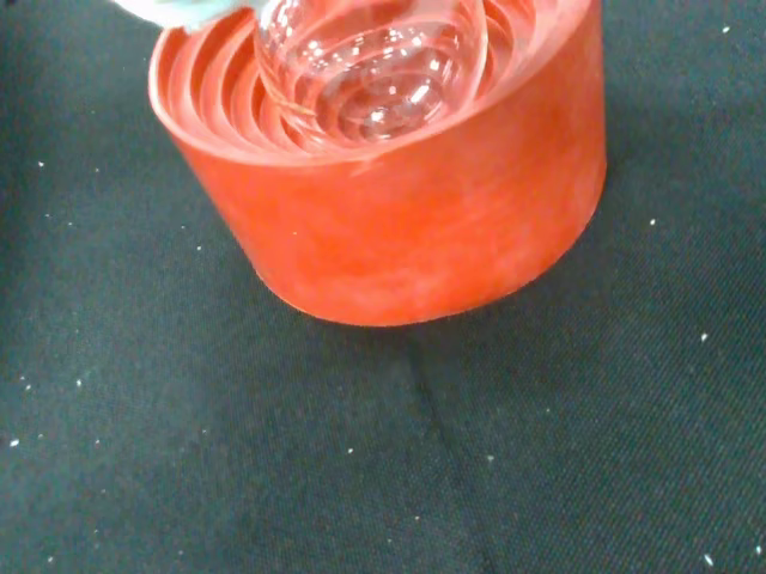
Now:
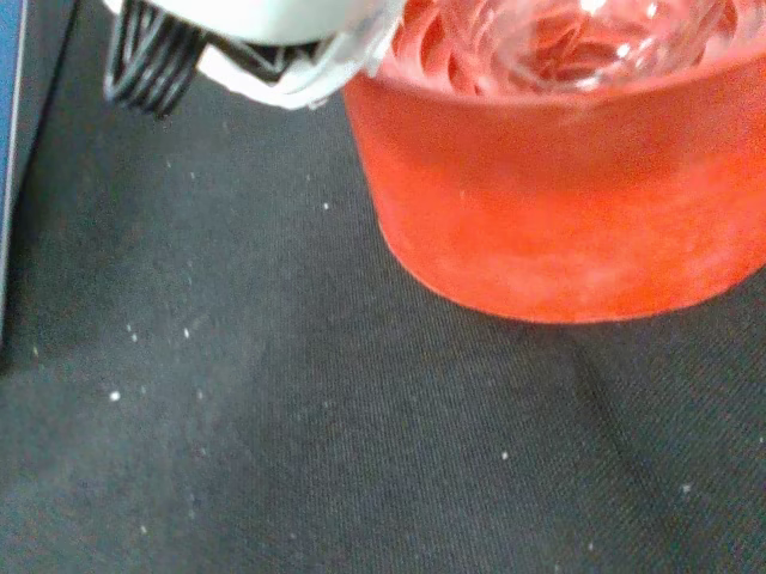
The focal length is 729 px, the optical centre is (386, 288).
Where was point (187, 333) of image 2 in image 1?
[79, 382]
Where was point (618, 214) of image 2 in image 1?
[421, 236]
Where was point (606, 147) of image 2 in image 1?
[393, 187]
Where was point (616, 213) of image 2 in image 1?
[420, 235]
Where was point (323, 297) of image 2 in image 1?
[200, 328]
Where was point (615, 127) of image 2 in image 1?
[395, 172]
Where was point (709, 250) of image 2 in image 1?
[509, 251]
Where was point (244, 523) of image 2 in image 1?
[142, 542]
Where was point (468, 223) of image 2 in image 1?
[304, 255]
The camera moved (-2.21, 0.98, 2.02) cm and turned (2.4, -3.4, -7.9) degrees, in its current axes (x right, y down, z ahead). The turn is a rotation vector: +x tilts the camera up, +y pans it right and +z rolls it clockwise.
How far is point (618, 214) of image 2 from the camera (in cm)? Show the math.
In image 1: (421, 236)
Lens distortion: small
Without the rotation = (421, 236) rotated by (-2.4, 3.4, 7.9) degrees = (469, 275)
Parallax in x = 469 − 618 = -149 px
Pixels from centre = 469 − 386 = 83 px
Depth = (focal length × move right − pixels from centre × move ahead) / parallax = (729 × (-2.21) − 83 × 2.02) / (-149) = (-1611.09 − 167.66) / (-149) = -1778.75 / (-149) = 11.9 cm
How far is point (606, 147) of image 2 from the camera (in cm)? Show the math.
In image 1: (393, 187)
Lens distortion: small
Without the rotation = (393, 187) rotated by (-2.4, 3.4, 7.9) degrees = (448, 223)
Parallax in x = 448 − 606 = -158 px
Pixels from centre = 448 − 386 = 62 px
Depth = (focal length × move right − pixels from centre × move ahead) / parallax = (729 × (-2.21) − 62 × 2.02) / (-158) = (-1611.09 − 125.24) / (-158) = -1736.33 / (-158) = 11.0 cm
